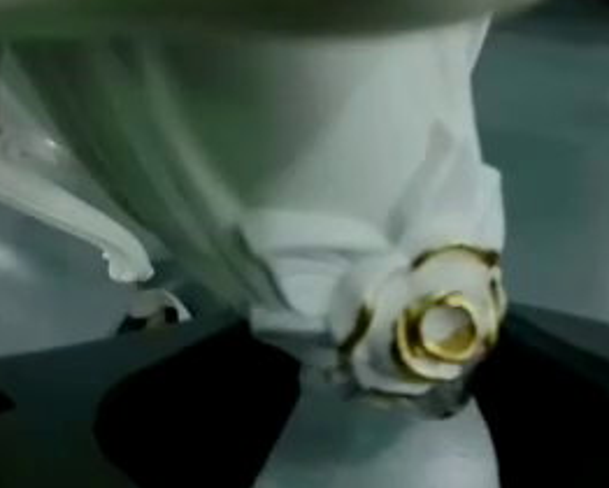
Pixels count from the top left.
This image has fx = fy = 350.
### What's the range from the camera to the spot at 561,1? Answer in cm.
49.3 cm

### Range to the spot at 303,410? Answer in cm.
36.6 cm

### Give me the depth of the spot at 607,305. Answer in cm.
31.2 cm

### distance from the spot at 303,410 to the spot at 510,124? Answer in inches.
17.6 in

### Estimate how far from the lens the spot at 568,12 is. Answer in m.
0.475 m

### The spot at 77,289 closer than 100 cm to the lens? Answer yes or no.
yes

